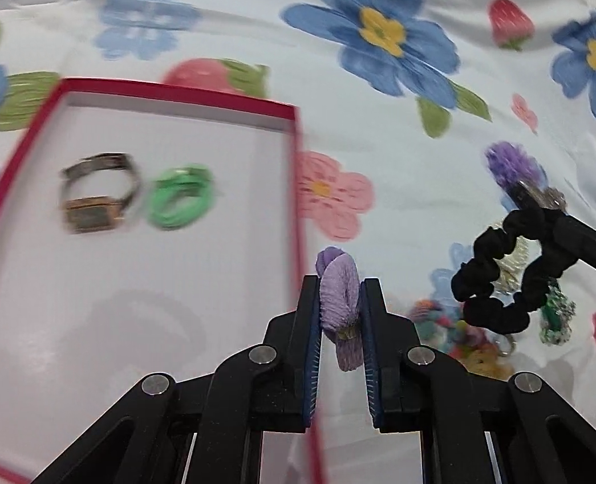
Please report the distance between the lens and the spot at pixel x=272, y=216. Answer in mm. A rough figure will do.
250 mm

Please report the distance between the lens and the spot at pixel x=340, y=455. Answer in mm. A rough figure will do.
178 mm

Please report the distance between the lens and the spot at pixel x=183, y=308. Answer in mm. A rough figure will do.
203 mm

Please report the distance between the lens and the spot at pixel x=570, y=67. Answer in mm. A rough figure will do.
485 mm

